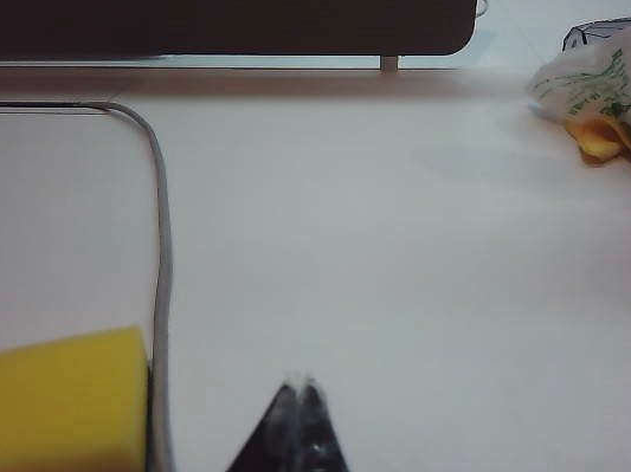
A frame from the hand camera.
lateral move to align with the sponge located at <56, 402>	left by 5 inches
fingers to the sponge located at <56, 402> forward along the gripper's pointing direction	3 inches
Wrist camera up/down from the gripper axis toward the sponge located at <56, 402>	down
